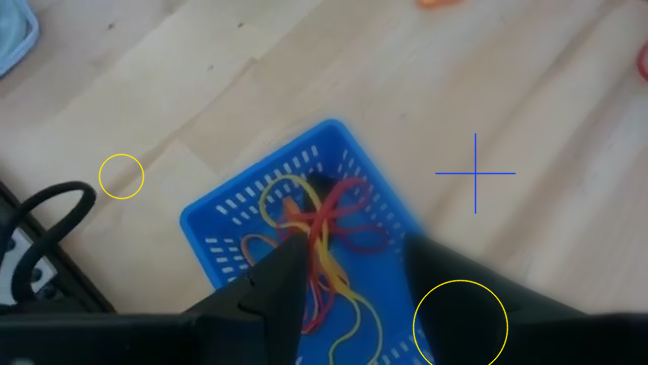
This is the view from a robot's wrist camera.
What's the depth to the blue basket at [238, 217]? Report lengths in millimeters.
Approx. 228 millimetres

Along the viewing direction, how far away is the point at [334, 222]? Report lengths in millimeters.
Approx. 234 millimetres

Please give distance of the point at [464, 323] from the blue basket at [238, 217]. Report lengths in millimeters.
Approx. 183 millimetres

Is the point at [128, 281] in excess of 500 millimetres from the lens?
Nope

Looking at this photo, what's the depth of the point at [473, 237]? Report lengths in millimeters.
Approx. 237 millimetres

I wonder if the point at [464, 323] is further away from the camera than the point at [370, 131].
Nope

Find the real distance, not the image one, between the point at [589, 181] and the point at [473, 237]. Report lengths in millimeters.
Approx. 100 millimetres

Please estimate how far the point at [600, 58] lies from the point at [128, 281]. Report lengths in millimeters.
Approx. 411 millimetres

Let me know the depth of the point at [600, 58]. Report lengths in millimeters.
Approx. 267 millimetres

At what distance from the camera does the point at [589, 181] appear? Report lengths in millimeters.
Approx. 244 millimetres

